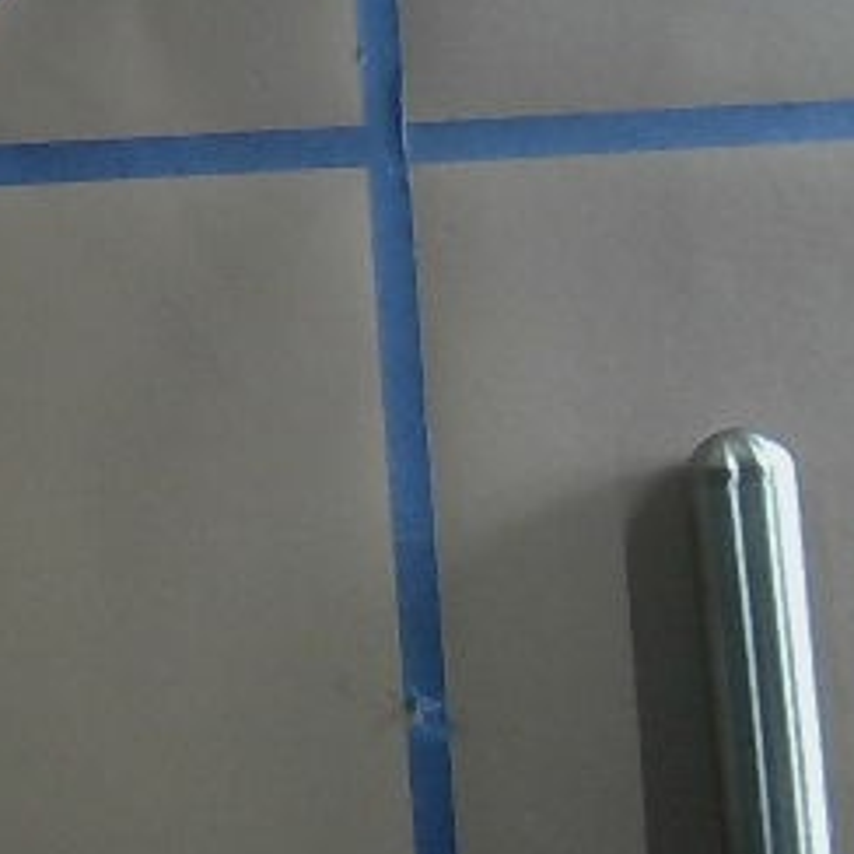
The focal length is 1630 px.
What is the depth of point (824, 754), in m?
0.384
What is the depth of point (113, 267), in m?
0.379
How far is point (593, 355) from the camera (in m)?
0.384
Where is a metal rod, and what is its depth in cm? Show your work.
Location: (771, 831)
Edges: (729, 843), (830, 835)
Apparent span = √((830 − 729)² + (843 − 835)²) = 101 px
Actual span ≈ 2.3 cm
Depth = focal length × actual span ÷ apparent span = 1630 × 2.3 ÷ 101 = 37.1 cm
